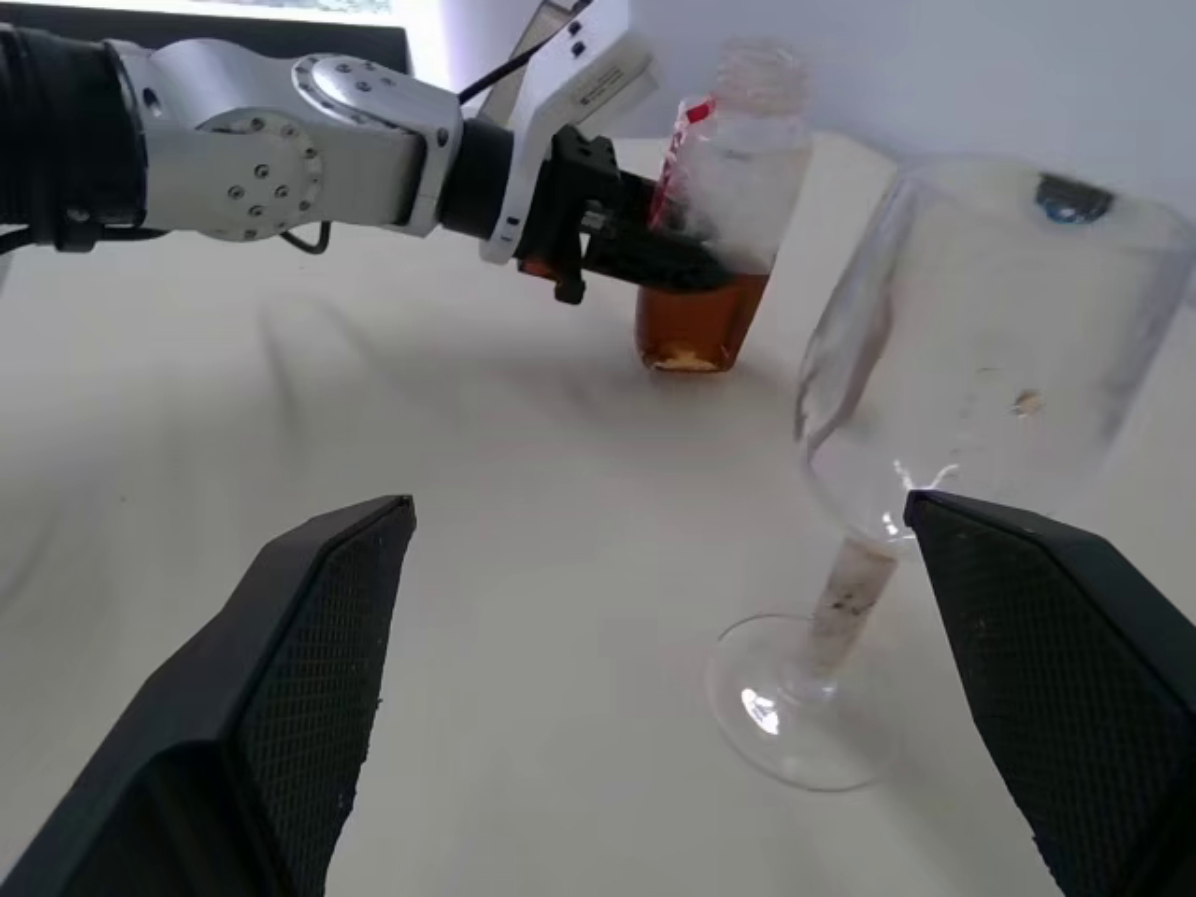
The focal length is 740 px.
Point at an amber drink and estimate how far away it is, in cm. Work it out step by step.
Pixel: (697, 322)
Endpoints: (636, 324), (750, 324)
Apparent size = 750 - 636 = 114 px
Physical size ~ 6.1 cm
Depth = focal length * physical size / apparent size = 740 * 6.1 / 114 = 39.6 cm
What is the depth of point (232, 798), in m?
0.057
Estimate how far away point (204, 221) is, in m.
0.284
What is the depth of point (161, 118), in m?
0.258
